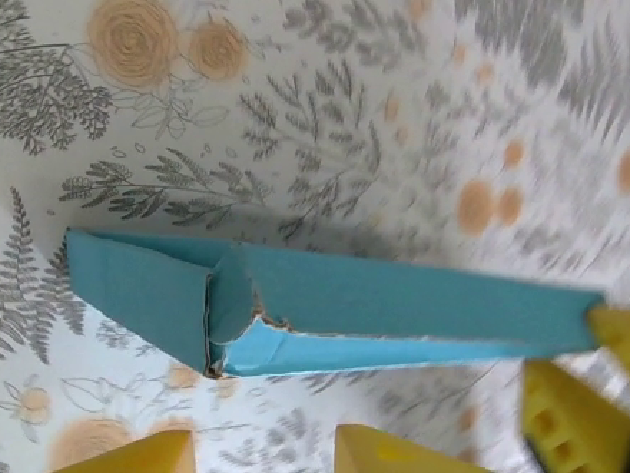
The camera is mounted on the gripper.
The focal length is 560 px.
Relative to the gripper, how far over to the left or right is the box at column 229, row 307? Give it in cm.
left by 0.8 cm
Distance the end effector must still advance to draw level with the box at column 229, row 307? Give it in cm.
approximately 4.6 cm
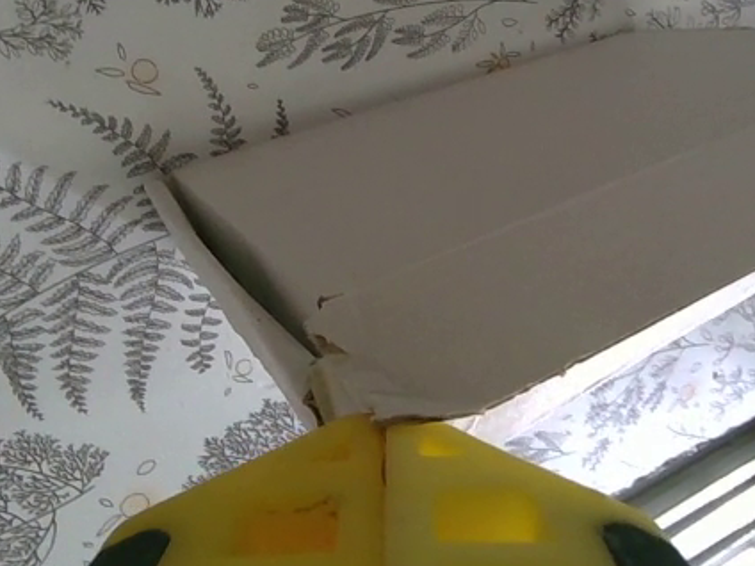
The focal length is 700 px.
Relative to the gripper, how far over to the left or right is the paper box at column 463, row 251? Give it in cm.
right by 1.4 cm
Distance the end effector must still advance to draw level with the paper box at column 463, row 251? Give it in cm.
approximately 3.6 cm
